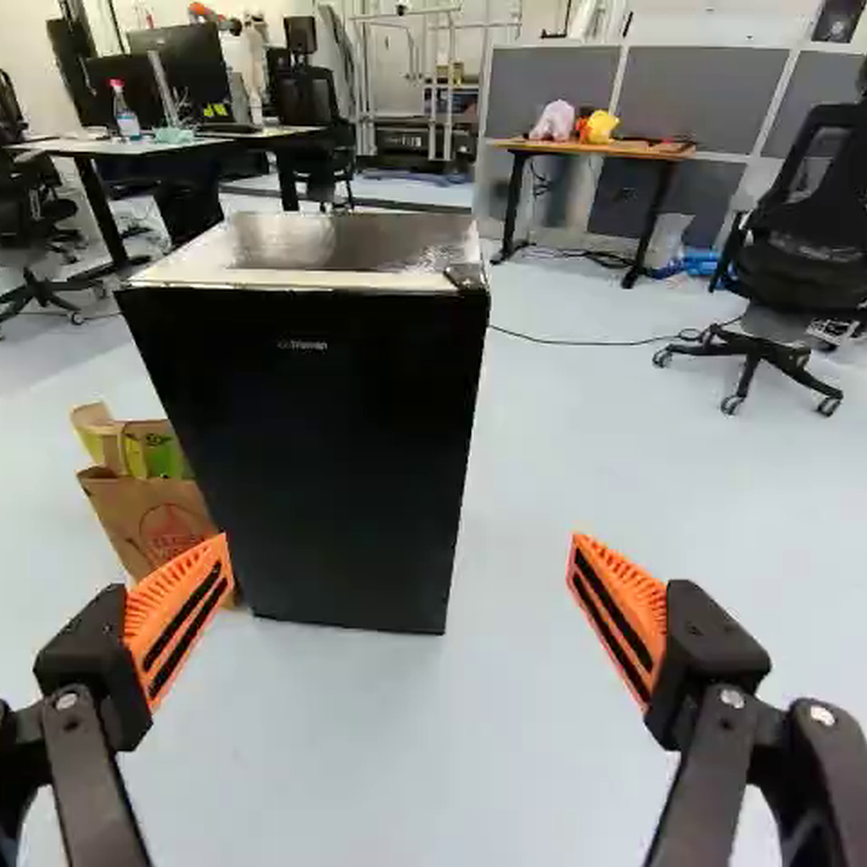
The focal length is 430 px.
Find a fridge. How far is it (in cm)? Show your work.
Location: (307, 416)
Edges: (161, 401), (471, 427)
Size in the image = sqrt((471 - 161)^2 + (427 - 401)^2) = 311 px
Real size: about 44.0 cm
Distance from the camera = focal length * real size / size in the image = 430 * 44.0 / 311 = 60.8 cm
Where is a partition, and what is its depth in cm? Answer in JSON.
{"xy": [703, 93], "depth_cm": 230.7}
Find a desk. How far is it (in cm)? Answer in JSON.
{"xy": [73, 149], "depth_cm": 184.5}
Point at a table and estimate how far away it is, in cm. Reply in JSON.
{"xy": [631, 149], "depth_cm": 229.7}
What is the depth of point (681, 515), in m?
1.236
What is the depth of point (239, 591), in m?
1.023
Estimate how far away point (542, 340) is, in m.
2.068
